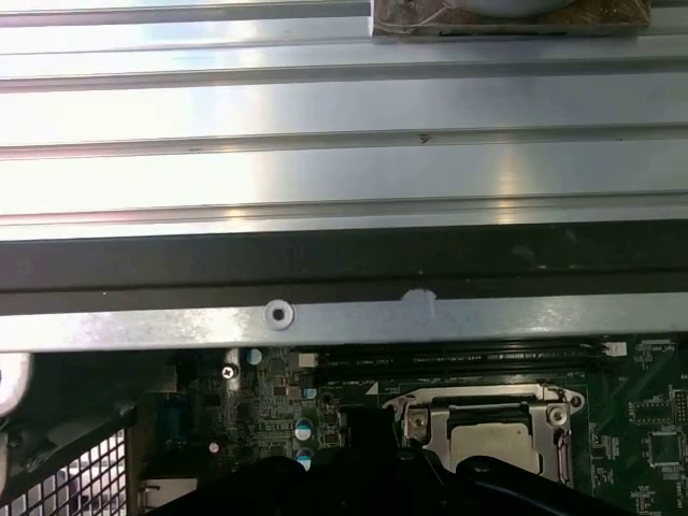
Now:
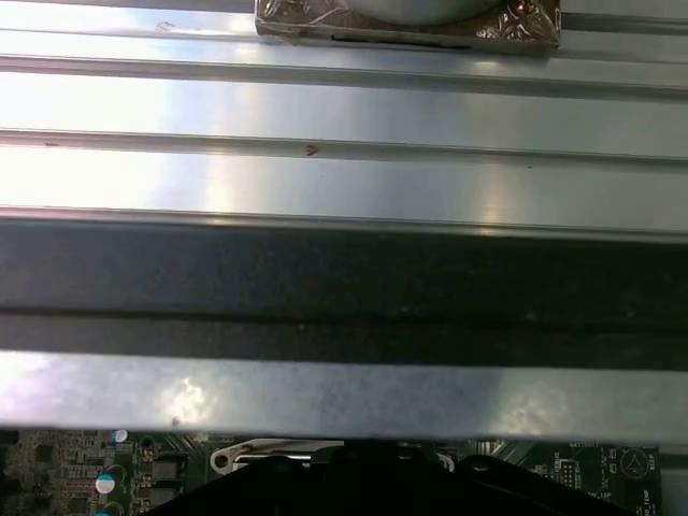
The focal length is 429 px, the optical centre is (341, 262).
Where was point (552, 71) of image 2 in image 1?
[639, 49]
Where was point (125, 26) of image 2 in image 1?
[250, 36]
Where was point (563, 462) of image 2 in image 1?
[676, 392]
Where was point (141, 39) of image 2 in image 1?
[266, 47]
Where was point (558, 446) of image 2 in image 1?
[667, 379]
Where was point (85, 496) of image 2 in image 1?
[281, 444]
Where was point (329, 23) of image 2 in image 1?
[439, 21]
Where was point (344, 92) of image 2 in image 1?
[452, 84]
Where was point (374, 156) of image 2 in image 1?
[482, 140]
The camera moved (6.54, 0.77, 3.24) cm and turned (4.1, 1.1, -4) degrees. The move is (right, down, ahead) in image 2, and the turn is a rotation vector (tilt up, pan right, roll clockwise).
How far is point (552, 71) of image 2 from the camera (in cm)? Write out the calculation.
Match in image 1: (639, 49)
Lens distortion: small
Corrected for the turn = (639, 49) rotated by (-4.1, -1.1, 4) degrees = (631, 108)
Parallax in x = 631 − 552 = 79 px
Pixels from centre = 631 − 341 = 290 px
Depth = (focal length × move right − pixels from centre × move ahead) ÷ parallax = (429 × 6.54 − 290 × 3.24) ÷ 79 = (2805.66 − 939.6) ÷ 79 = 1866.06 ÷ 79 = 23.6 cm
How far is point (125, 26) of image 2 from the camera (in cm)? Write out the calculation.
Match in image 1: (250, 36)
Lens distortion: small
Corrected for the turn = (250, 36) rotated by (-4.1, -1.1, 4) degrees = (259, 67)
Parallax in x = 259 − 125 = 134 px
Pixels from centre = 259 − 341 = -82 px
Depth = (focal length × move right − pixels from centre × move ahead) ÷ parallax = (429 × 6.54 − (-82) × 3.24) ÷ 134 = (2805.66 − (-265.68)) ÷ 134 = 3071.34 ÷ 134 = 22.9 cm
